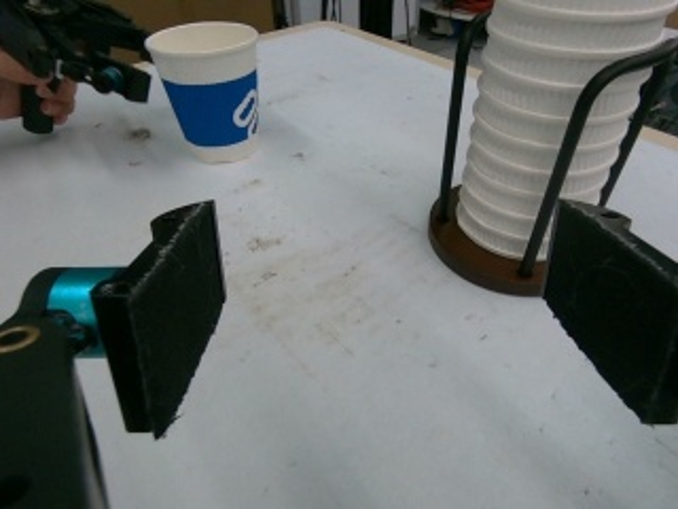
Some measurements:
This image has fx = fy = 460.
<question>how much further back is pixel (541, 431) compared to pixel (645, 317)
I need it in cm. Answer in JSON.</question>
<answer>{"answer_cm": 12.2}</answer>
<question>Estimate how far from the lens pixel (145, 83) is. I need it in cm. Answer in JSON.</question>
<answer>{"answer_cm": 34.2}</answer>
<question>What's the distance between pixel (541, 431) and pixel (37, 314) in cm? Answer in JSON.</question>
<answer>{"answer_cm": 19.5}</answer>
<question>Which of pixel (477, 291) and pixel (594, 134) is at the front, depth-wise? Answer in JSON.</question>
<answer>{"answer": "pixel (594, 134)"}</answer>
